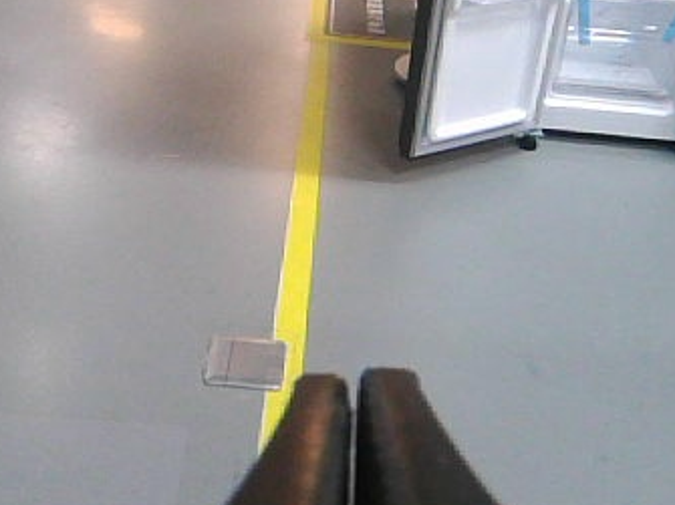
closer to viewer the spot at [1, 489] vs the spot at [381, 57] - The spot at [1, 489].
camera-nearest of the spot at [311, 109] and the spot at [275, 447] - The spot at [275, 447].
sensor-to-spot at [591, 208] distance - 2.1 metres.
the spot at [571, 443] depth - 1.5 metres.
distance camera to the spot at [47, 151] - 2.1 metres.
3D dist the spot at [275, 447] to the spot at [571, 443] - 1.4 metres.
